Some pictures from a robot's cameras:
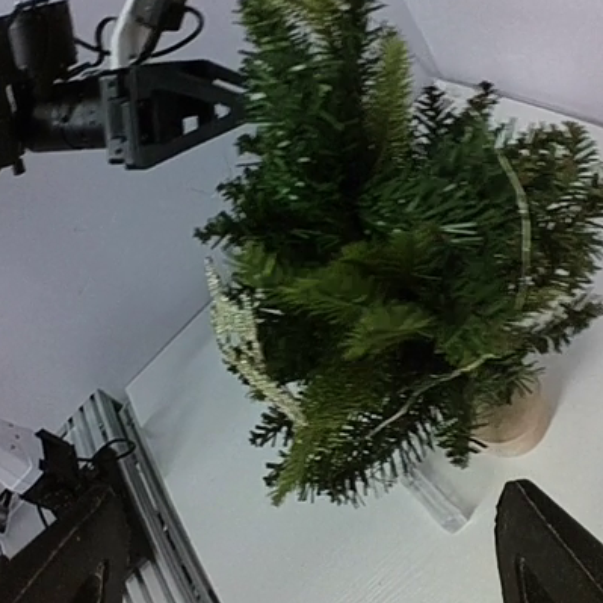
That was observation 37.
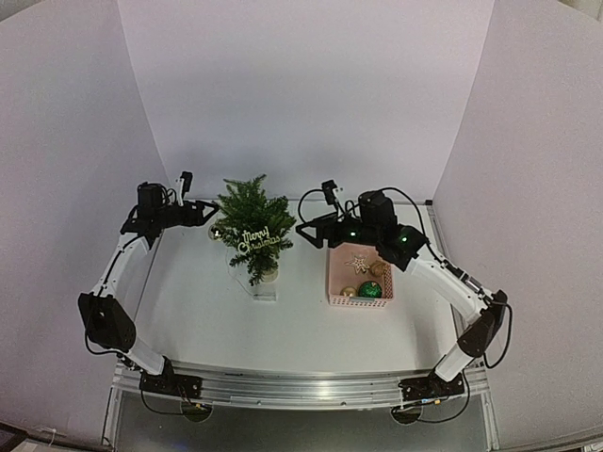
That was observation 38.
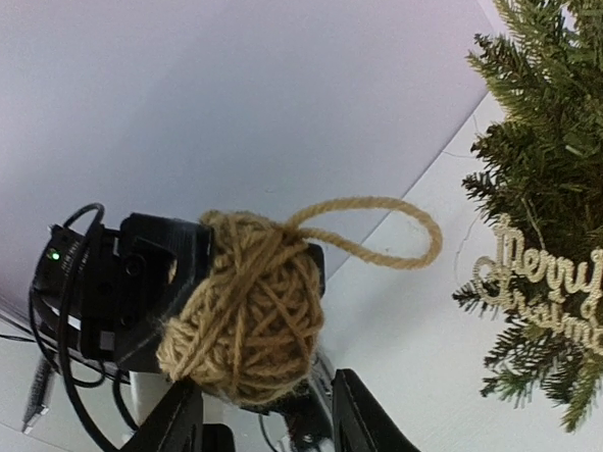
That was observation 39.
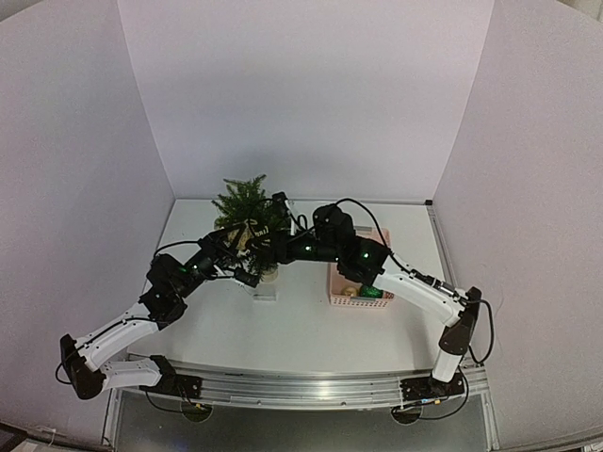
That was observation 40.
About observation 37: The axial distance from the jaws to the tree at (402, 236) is 10 centimetres.
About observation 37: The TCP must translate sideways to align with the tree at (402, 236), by 3 centimetres right.
